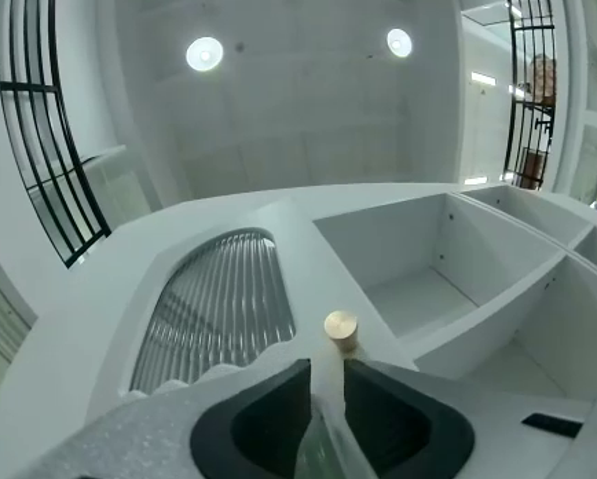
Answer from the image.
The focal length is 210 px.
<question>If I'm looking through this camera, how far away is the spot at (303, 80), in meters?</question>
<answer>The camera is 3.005 meters from the spot at (303, 80).</answer>
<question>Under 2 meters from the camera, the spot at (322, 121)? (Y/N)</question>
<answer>N</answer>
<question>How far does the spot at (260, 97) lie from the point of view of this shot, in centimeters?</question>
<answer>Roughly 307.4 centimeters from the viewpoint.</answer>
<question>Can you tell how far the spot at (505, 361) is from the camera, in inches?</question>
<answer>The spot at (505, 361) sits about 10.2 inches away.</answer>
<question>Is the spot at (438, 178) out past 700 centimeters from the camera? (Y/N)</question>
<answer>N</answer>
